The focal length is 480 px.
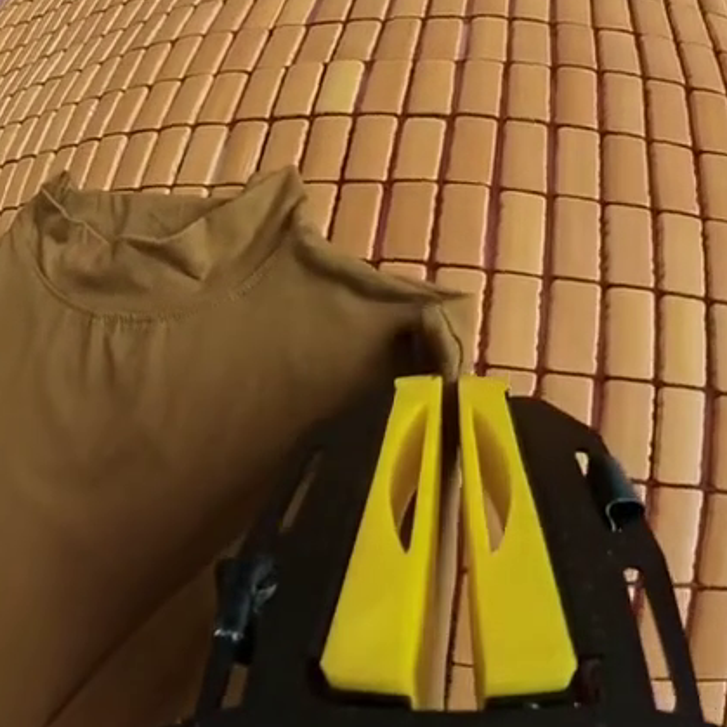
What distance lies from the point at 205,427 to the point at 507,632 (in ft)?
0.611

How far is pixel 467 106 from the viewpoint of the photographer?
0.728 feet

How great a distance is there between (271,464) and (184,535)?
5.7 centimetres

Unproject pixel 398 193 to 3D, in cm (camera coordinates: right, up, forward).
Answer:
(1.5, 7.9, 21.9)

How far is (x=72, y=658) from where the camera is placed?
8.46 inches

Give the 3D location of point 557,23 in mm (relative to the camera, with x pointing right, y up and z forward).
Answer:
(103, 198, 225)

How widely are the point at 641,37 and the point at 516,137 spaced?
0.371 feet

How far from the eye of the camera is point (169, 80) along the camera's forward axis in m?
0.284

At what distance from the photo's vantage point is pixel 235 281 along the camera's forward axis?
23.2cm

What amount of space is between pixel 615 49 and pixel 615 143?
0.230 ft

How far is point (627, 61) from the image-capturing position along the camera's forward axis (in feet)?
0.684

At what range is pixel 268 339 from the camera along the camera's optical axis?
0.723 ft

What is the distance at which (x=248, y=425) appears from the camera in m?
0.215

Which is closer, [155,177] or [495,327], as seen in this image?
[495,327]

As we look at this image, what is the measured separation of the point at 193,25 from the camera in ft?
0.962

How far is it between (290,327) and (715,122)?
23.9 centimetres

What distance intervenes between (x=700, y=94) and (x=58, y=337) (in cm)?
38.1

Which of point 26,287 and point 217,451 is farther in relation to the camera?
point 26,287

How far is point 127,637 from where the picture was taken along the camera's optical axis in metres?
0.210

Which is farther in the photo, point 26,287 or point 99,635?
point 26,287

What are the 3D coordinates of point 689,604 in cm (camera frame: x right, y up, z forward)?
(12.8, -9.8, 15.1)
